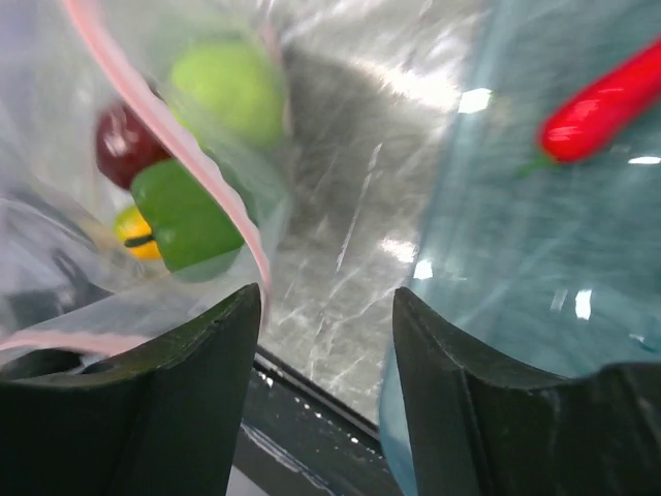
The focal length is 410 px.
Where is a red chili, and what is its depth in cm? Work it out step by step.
Position in the image: (589, 121)
Opposite edges: (594, 83), (624, 125)
Apparent size = √((624 - 594)² + (125 - 83)²) = 52 px
Real size ≈ 2.7 cm
Depth = focal length · real size / apparent size = 410 · 2.7 / 52 = 21.3 cm
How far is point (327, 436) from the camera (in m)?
0.36
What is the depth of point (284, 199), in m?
0.35
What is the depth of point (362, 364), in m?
0.34
